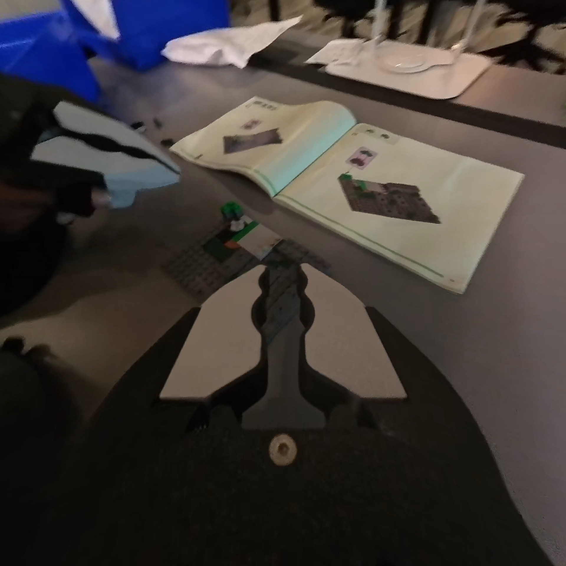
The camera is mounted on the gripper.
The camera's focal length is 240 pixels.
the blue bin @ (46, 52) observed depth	12.5 in.
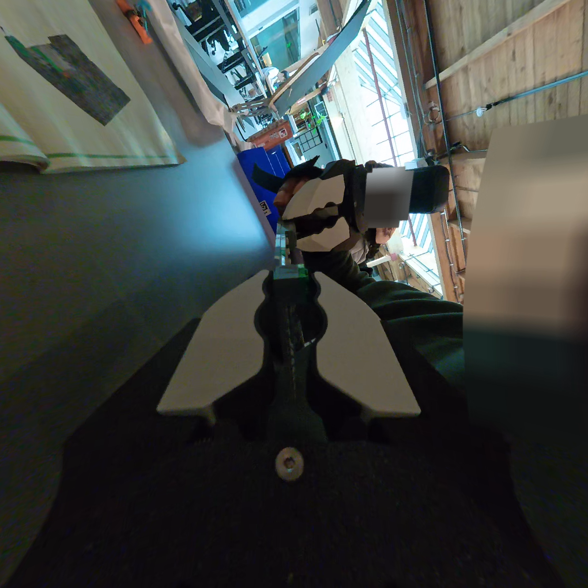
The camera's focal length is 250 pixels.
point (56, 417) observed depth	4.3 in.
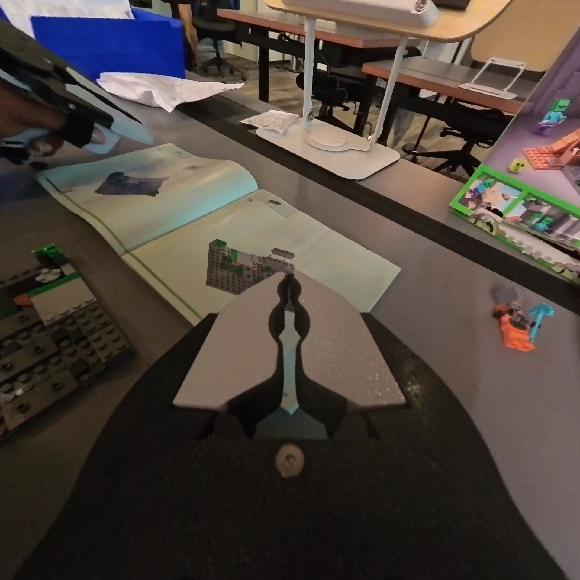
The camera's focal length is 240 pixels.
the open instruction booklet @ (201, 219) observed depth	10.2 in.
